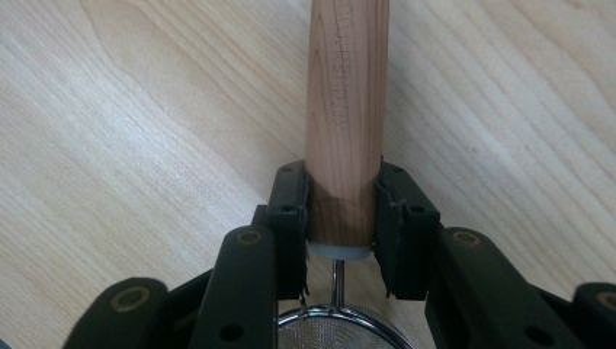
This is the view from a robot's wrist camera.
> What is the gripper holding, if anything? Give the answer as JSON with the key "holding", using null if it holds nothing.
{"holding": "the wooden handle of a mesh strainer"}
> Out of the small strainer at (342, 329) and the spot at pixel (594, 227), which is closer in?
small strainer at (342, 329)
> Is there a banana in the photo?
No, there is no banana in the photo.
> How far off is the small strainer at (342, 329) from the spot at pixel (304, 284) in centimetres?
2.4
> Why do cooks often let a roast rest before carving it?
To keep the juices in the meat
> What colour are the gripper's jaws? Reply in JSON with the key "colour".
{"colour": "black"}
